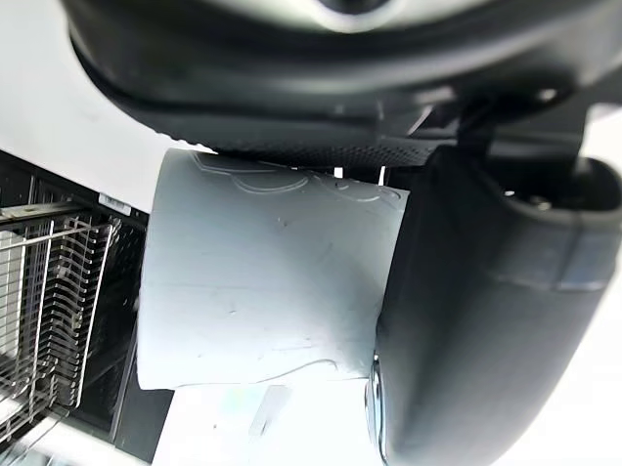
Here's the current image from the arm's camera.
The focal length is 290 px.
Between point <409, 196> and point <42, 219>, the one more in the foreground is point <409, 196>.
By my estimate, the cup near <262, 282> is 7.1 cm from the camera.
From the viewpoint of this photo, point <19, 211> is 46.3 cm away.
The range from the camera to point <394, 144> is 6.3 cm.
The vector from point <409, 196> to the cup near <262, 282> has a length of 4.0 cm.
The estimated distance from point <42, 219> to point <178, 160> is 57.5 cm.
Between point <394, 144> and point <19, 211>, the distance is 61.5 cm.
